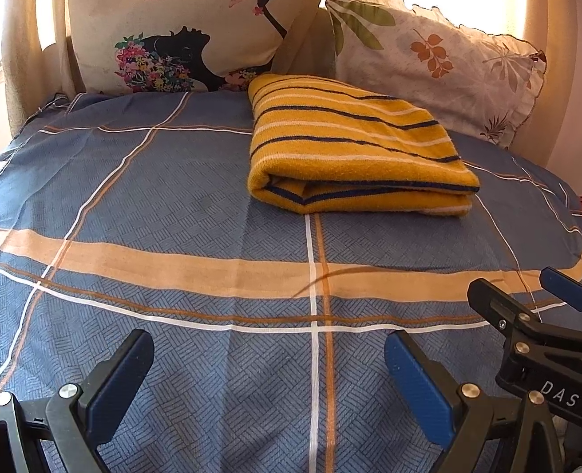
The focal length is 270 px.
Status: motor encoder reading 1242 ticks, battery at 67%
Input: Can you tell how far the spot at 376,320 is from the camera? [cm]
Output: 13.9
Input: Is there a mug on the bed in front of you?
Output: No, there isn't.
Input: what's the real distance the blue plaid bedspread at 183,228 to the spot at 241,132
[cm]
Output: 16.1
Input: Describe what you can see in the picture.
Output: A folded yellow fabric item with dark and pale stripes lies on a blue bedspread with orange and white lines, with two patterned pillows behind it and black gripper parts in the foreground.
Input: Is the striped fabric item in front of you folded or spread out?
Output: Folded
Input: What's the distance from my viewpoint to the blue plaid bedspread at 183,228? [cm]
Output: 17.4
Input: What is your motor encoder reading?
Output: 1242 ticks
